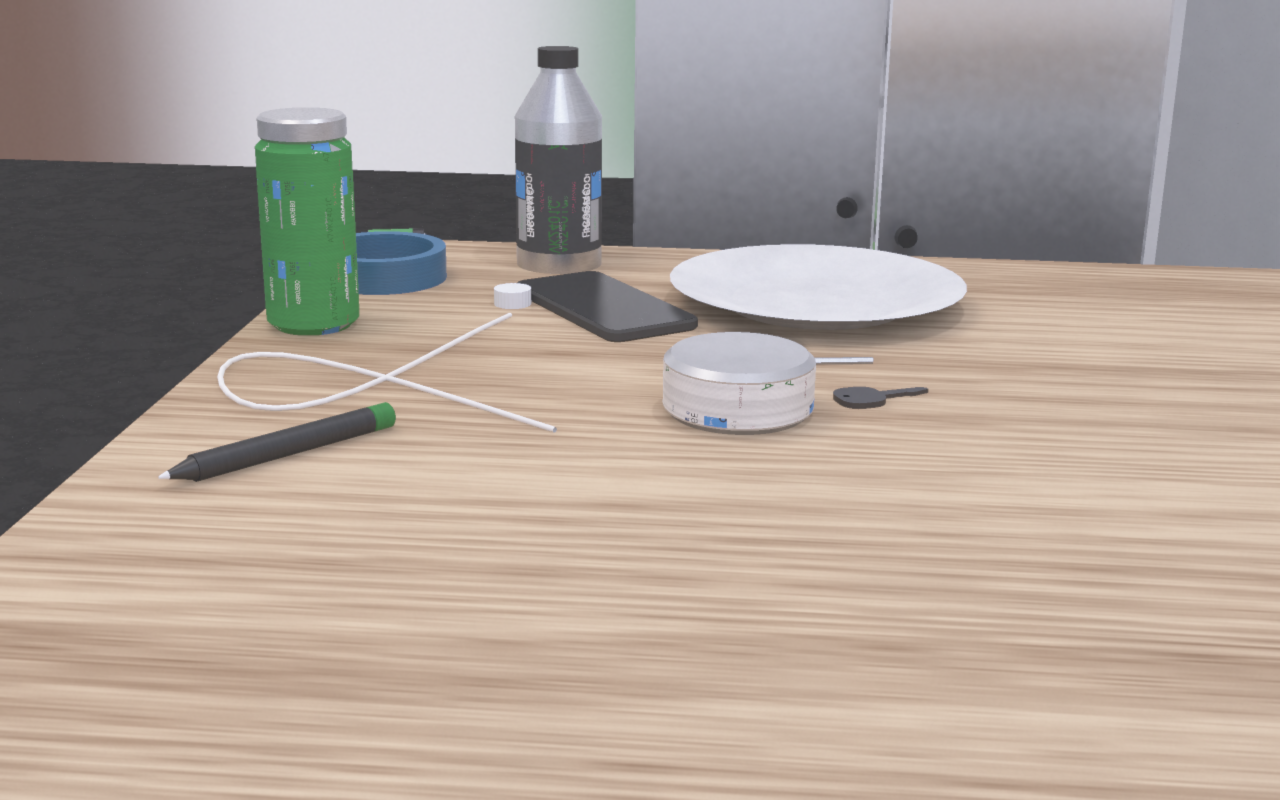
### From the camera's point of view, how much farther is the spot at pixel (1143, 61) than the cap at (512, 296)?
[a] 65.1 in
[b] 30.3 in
[b]

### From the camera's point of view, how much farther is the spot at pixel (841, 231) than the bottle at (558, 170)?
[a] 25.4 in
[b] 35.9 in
[b]

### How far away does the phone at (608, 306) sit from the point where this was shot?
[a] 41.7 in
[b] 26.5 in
[a]

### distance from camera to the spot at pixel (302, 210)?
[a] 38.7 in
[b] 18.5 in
[a]

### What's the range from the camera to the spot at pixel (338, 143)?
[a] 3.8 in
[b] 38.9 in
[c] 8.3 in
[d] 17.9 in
[b]

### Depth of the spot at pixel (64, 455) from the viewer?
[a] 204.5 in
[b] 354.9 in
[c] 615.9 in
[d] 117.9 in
[d]

